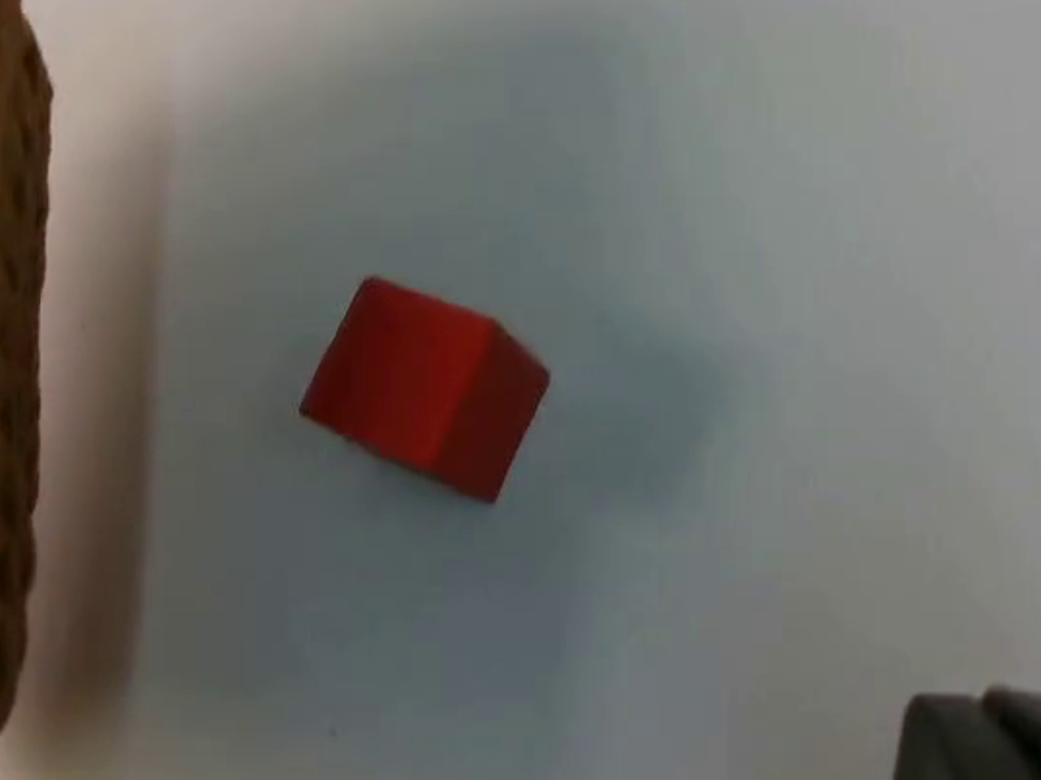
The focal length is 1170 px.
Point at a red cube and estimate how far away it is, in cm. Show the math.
Pixel: (422, 379)
Edge pixels: (334, 341), (526, 428)
Apparent size = sqrt((526 - 334)**2 + (428 - 341)**2) = 211 px
True size ~ 6.5 cm
Depth = focal length * true size / apparent size = 1170 * 6.5 / 211 = 36.0 cm
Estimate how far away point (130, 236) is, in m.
0.465
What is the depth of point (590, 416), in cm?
37.5
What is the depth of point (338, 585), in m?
0.389
